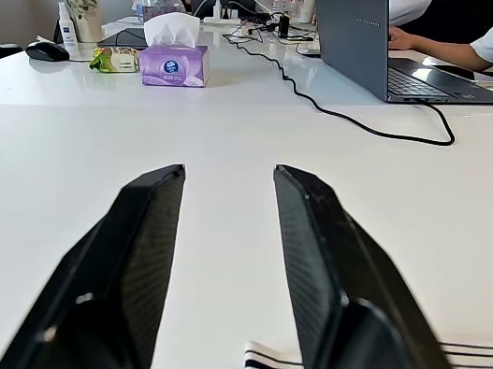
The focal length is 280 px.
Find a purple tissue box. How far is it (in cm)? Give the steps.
Location: (166, 65)
Endpoints: (139, 66), (208, 66)
Size in the image = 208 - 139 = 69 px
Actual size ≈ 13.2 cm
Depth = focal length * actual size / size in the image = 280 * 13.2 / 69 = 53.6 cm
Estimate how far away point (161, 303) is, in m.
0.072
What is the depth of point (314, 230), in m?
0.062
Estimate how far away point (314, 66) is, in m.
0.721
